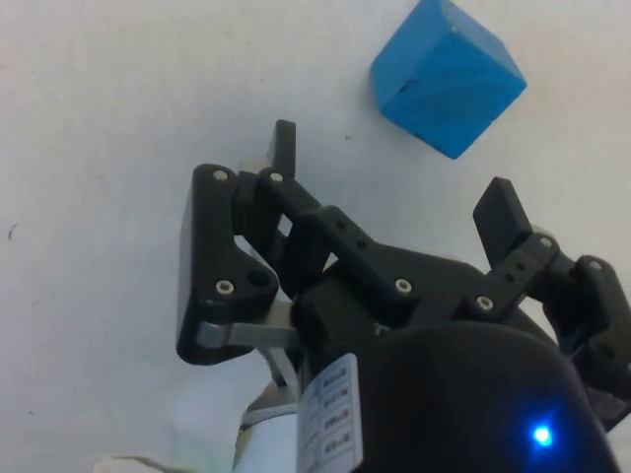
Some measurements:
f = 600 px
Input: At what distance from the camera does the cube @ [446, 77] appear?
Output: It's roughly 266 millimeters from the lens.
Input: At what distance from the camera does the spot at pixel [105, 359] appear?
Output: It's roughly 479 millimeters from the lens.
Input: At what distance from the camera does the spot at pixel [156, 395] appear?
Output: It's roughly 513 millimeters from the lens.
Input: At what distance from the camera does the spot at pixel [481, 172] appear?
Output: It's roughly 364 millimeters from the lens.
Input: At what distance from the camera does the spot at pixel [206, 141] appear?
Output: It's roughly 346 millimeters from the lens.
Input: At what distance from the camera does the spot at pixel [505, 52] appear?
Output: It's roughly 291 millimeters from the lens.
